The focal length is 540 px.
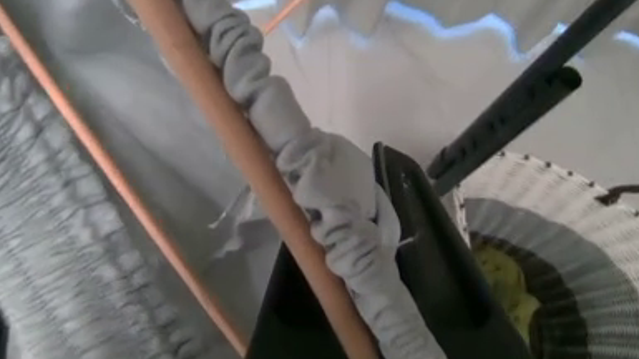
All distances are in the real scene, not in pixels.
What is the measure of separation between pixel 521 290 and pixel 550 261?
0.394 metres

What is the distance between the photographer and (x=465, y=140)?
658mm

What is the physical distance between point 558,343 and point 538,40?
2.526ft

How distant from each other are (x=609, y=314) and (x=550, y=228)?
19.6cm

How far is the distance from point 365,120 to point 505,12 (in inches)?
18.96

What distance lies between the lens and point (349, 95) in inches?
51.06

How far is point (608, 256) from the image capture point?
2.965 feet

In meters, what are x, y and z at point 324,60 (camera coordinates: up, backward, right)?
(0.290, -1.318, 0.010)

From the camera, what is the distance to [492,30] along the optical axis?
1.434 m

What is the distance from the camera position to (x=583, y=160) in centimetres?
135.7

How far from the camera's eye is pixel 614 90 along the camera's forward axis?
145.3 cm

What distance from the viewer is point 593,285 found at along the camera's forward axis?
0.972 meters

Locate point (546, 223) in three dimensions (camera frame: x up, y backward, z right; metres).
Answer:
(-0.075, -0.930, 0.390)

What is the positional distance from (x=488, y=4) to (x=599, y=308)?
0.772m

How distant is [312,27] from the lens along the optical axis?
133.6cm

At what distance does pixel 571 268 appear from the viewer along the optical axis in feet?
3.276

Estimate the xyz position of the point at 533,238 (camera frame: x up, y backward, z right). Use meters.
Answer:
(-0.108, -0.996, 0.392)

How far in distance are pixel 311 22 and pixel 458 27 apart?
1.326ft
